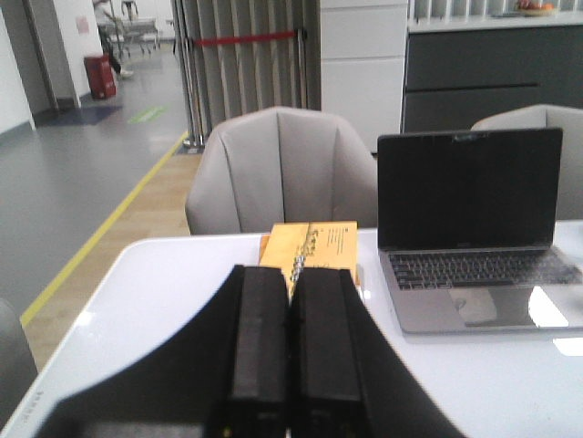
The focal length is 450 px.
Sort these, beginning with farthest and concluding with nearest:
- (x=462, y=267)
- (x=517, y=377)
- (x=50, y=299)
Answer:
(x=50, y=299), (x=462, y=267), (x=517, y=377)

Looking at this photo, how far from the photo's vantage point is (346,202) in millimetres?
1102

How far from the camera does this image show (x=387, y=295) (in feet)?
2.27

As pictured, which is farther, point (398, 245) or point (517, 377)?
point (398, 245)

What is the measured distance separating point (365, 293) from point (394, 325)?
80mm

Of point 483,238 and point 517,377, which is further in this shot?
point 483,238

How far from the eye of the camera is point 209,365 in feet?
0.25

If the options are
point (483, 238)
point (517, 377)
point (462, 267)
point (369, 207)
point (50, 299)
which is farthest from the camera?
point (50, 299)

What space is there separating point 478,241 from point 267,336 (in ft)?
2.53

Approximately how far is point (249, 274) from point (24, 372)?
781mm

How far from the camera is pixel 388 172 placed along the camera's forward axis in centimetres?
75.3

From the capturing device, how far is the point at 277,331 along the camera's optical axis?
8.9 cm

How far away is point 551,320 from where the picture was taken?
0.61 meters

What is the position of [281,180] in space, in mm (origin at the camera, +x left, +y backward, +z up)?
(27, -1151, 48)

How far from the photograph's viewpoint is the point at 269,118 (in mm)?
1142

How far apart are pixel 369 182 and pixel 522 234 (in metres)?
0.36

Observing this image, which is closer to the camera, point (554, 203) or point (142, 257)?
point (554, 203)

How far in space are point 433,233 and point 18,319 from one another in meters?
0.70

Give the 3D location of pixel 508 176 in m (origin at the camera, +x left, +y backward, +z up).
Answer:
(-0.361, -0.750, 0.037)

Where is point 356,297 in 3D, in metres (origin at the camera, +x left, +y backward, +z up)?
(-0.014, -0.100, -0.022)

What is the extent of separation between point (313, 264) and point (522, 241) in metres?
0.39

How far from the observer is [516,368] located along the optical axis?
0.55m

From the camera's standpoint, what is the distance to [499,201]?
2.500 feet
